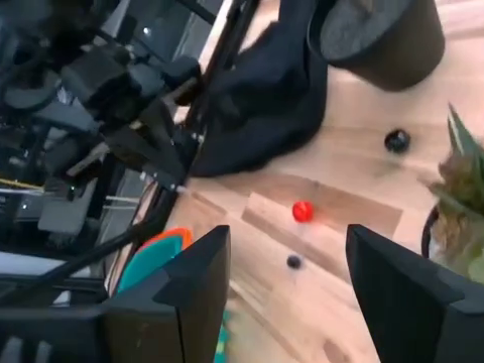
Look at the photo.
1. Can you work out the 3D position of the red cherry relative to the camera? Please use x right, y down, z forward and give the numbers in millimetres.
48, 29, 380
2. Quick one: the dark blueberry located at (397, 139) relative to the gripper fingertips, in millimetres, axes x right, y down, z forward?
122, -60, 208
